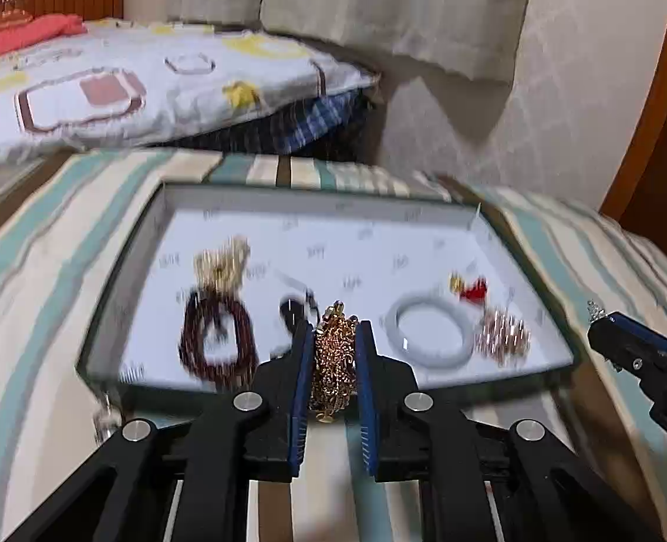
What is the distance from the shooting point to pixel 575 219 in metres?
0.47

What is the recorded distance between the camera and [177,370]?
0.20 meters

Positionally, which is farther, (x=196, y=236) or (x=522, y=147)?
(x=522, y=147)

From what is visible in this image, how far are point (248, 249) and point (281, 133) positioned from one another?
0.61 m

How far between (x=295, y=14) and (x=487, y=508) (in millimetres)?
1211

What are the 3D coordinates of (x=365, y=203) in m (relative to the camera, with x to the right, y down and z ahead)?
(0.031, -0.065, 0.347)

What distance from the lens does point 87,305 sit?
0.722 ft

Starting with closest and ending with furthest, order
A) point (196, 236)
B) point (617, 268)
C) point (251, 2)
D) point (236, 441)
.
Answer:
point (236, 441)
point (196, 236)
point (617, 268)
point (251, 2)

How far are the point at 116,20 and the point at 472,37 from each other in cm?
219.1

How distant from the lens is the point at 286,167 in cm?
43.7

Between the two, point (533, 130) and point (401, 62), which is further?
point (401, 62)

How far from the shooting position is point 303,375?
8.9cm

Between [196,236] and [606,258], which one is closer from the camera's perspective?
[196,236]

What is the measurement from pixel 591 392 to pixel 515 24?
0.81 metres

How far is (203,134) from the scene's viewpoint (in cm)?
64.2

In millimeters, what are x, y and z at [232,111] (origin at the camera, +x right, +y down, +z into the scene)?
(-206, -318, 660)

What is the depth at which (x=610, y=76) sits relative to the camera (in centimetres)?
55.9

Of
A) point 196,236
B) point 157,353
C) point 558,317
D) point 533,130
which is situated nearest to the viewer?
point 157,353

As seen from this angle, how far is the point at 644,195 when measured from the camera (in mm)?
630

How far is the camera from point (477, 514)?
0.147ft

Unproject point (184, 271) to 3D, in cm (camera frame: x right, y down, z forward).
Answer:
(-11.7, 0.1, 26.9)

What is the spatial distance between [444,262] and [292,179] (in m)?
0.19

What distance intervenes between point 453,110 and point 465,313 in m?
0.77
